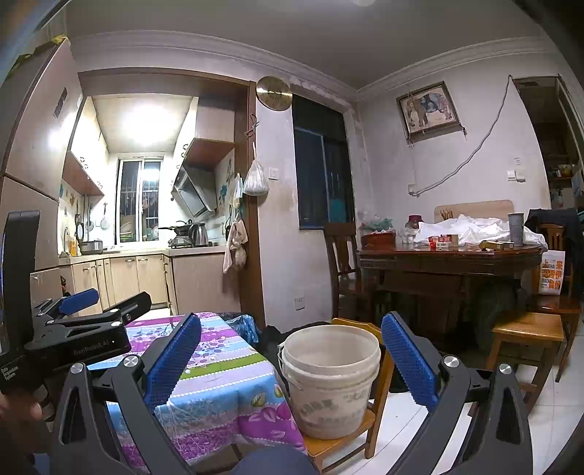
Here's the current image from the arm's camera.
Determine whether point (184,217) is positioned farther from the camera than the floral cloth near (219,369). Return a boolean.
True
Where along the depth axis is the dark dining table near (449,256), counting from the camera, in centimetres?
64.4 cm.
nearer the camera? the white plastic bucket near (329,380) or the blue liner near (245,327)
The white plastic bucket.
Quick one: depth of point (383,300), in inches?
67.9 in.
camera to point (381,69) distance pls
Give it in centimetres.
166.1 cm.
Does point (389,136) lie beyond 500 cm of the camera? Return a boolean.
False
